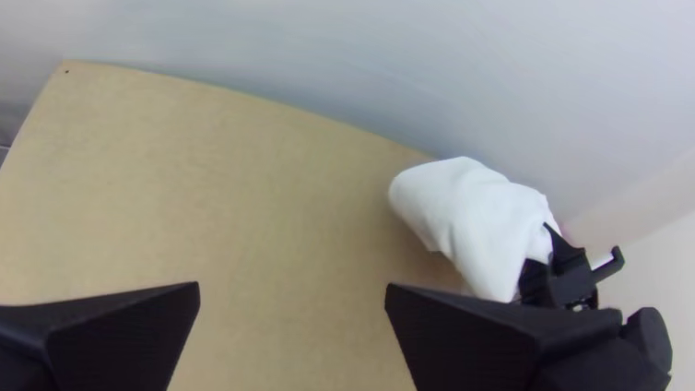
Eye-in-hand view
What distance separates the surface at <318, 255> from the camera in inches?
15.6
What distance separates the surface at <135, 143> from the camera in inches?
13.4
What distance separates the surface at <305, 298> from the camera in inches?
14.4
